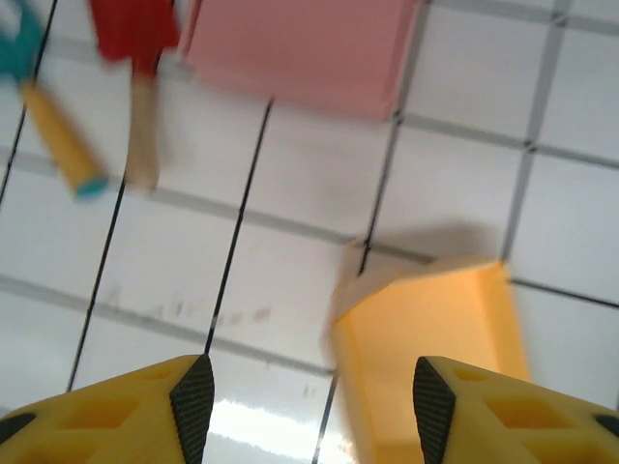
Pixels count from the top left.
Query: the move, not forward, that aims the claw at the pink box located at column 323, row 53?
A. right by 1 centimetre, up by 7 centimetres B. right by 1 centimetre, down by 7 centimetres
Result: A
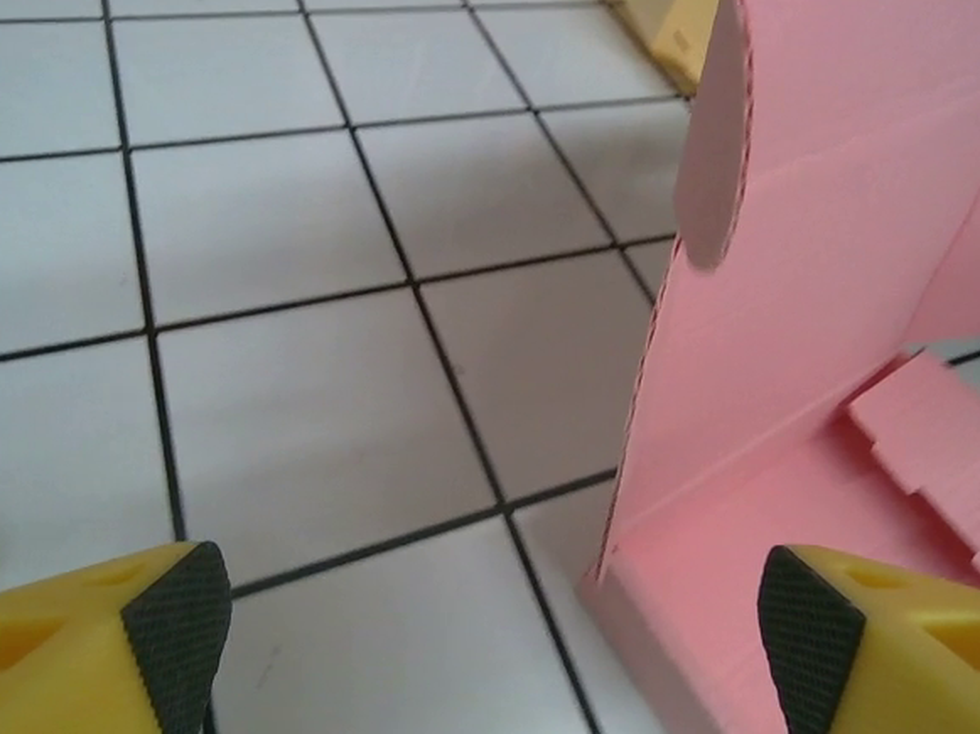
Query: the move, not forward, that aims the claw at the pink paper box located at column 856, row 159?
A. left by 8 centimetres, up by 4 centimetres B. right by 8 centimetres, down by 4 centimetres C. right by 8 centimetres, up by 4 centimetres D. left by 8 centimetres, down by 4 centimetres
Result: C
